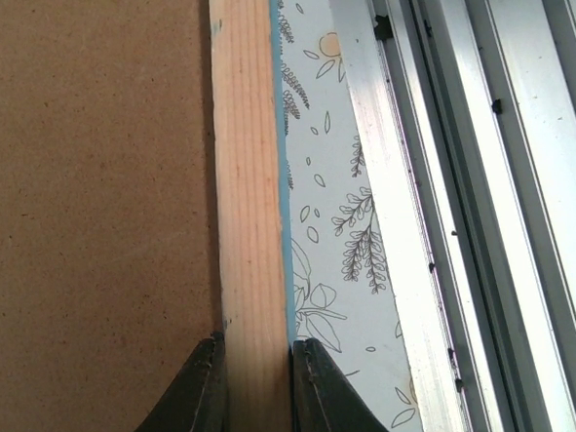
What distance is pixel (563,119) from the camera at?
17 centimetres.
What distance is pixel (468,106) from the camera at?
17 centimetres.
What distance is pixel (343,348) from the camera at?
16 centimetres.
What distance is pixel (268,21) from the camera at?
9 centimetres.
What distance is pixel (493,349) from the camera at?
17 centimetres.
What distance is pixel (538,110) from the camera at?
17 centimetres.
